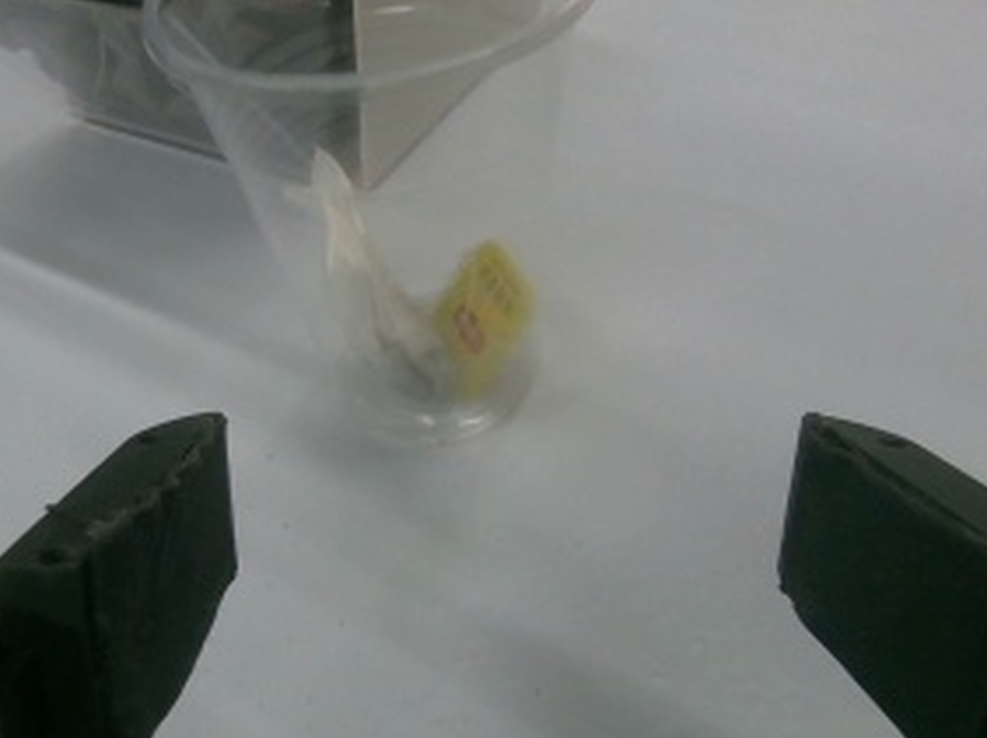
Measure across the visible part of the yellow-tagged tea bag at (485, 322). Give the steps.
Physical span ≈ 2.1 cm
Opposite edges: (442, 297), (517, 341)
Apparent span = √((517 - 442)² + (341 - 297)²) = 87 px
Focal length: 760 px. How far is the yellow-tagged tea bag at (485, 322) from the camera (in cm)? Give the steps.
Distance = focal length × physical span / apparent span = 760 × 2.1 / 87 = 18.3 cm
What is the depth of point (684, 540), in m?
0.155
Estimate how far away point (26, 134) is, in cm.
27.9
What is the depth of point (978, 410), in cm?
16.7
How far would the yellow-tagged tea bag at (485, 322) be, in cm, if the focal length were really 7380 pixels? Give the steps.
Distance = focal length × physical span / apparent span = 7380 × 2.1 / 87 = 178.1 cm
